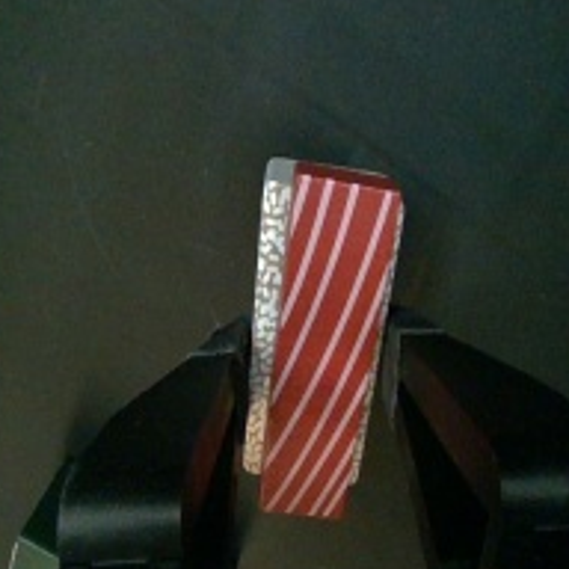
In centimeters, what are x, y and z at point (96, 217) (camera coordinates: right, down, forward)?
(-6.2, -1.6, 15.3)

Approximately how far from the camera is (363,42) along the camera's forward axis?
0.429ft

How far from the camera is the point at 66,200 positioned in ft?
0.501

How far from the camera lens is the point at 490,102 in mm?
132

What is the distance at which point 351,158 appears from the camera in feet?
0.456

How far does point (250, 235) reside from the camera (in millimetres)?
147

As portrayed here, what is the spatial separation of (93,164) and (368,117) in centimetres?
8.7

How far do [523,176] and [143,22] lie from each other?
11.7 cm

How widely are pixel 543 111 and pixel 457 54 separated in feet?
0.091

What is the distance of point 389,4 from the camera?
0.128 metres

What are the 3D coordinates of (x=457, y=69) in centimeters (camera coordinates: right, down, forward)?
(4.9, -4.6, 13.1)

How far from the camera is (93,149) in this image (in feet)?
0.483

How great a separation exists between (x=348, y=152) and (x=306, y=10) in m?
0.032

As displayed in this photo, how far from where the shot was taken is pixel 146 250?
0.154 metres

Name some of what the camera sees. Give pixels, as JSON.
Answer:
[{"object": "tiny red-and-white striped salmon sushi", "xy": [330, 336]}]
